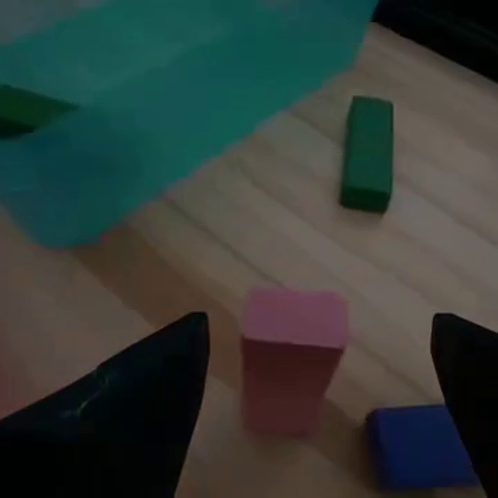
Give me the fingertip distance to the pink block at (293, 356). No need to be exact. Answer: Something like 1 centimeter.
